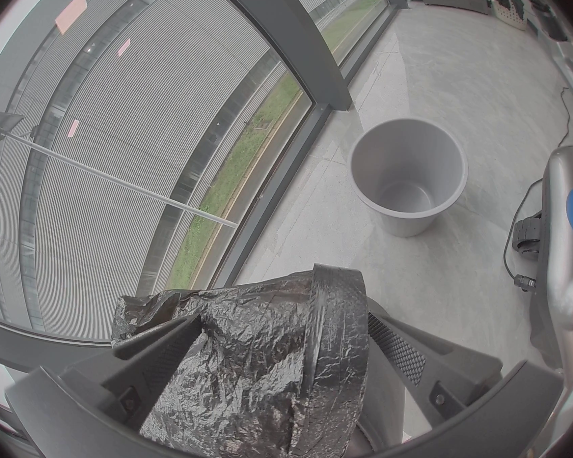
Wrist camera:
Prompt: Give me the depth of the spot at pixel (390, 311). (in m)
Response: around 0.409 m

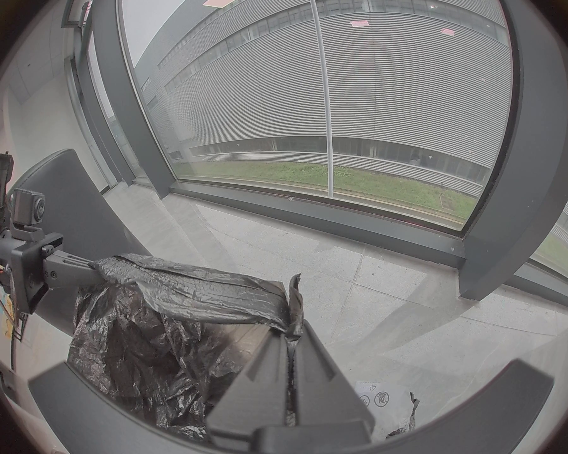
Prompt: Give me the depth of the spot at pixel (187, 258). (in m)
Response: around 0.493 m

